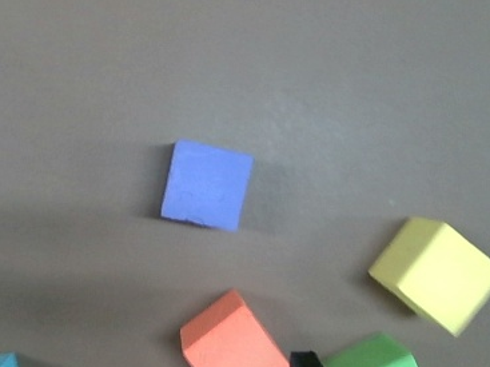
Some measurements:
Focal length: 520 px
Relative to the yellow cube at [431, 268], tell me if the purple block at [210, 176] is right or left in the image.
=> Left.
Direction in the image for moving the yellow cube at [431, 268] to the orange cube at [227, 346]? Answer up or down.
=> Down.
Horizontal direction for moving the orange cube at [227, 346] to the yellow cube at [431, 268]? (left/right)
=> Right.
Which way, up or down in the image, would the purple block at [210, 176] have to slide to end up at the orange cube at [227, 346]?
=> Down.
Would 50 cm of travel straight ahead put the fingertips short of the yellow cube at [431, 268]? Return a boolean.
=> False
